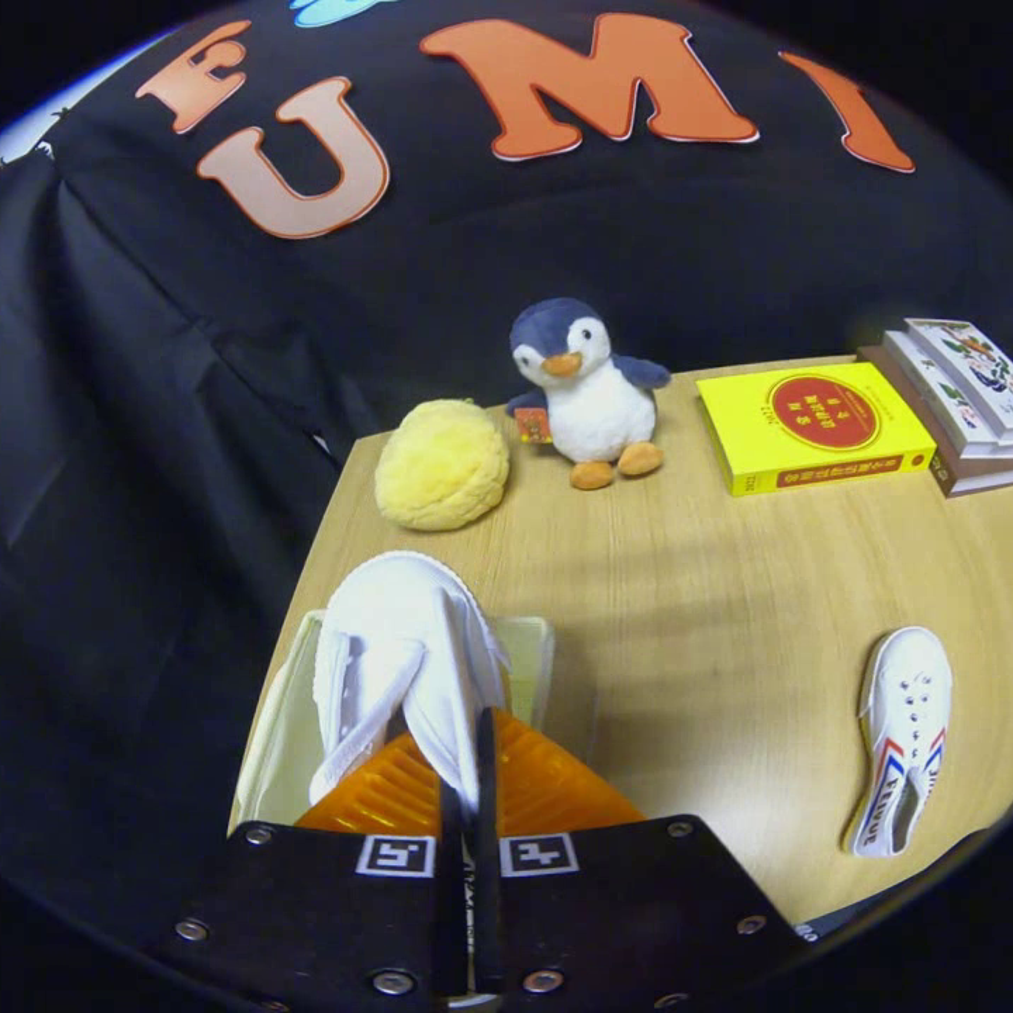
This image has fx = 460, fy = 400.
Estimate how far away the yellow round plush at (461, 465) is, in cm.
48.8
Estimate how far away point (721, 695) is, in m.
0.307
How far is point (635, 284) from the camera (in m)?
0.523
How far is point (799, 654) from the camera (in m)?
0.295
